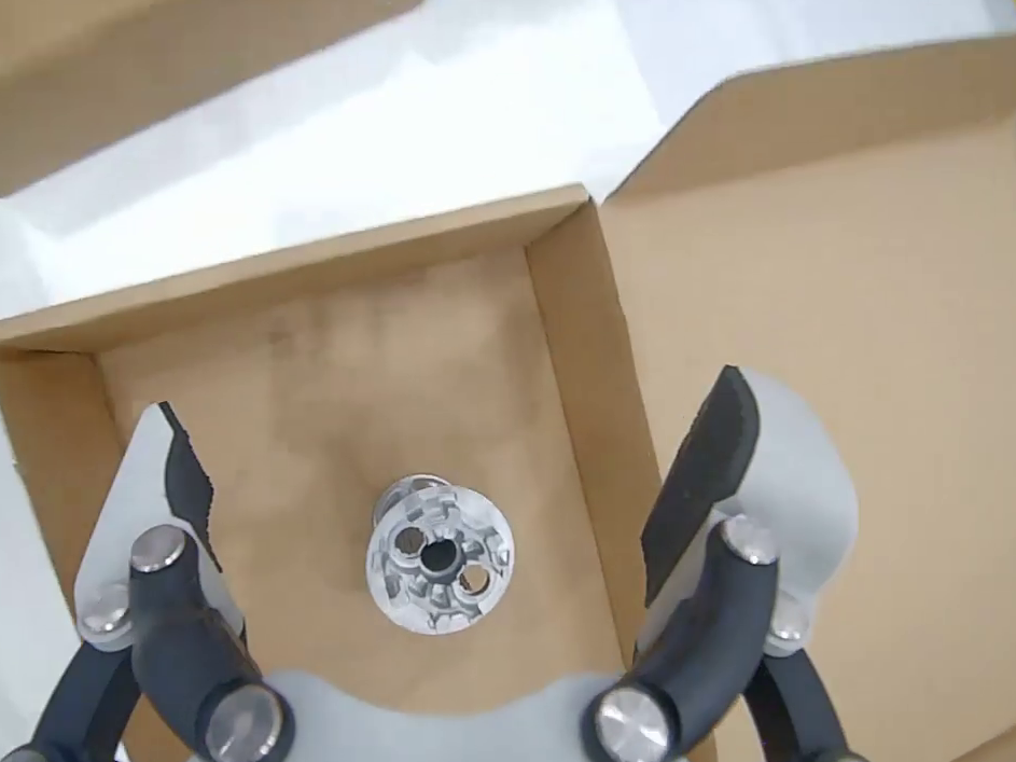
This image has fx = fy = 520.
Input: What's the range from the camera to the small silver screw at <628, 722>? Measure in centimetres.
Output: Around 5.2 cm.
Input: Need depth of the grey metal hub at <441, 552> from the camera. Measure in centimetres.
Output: 19.7 cm.
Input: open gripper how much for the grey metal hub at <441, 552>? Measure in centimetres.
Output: The grey metal hub at <441, 552>: about 5.6 cm.
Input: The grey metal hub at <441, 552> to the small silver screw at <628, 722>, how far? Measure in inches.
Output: The distance is about 6.0 in.
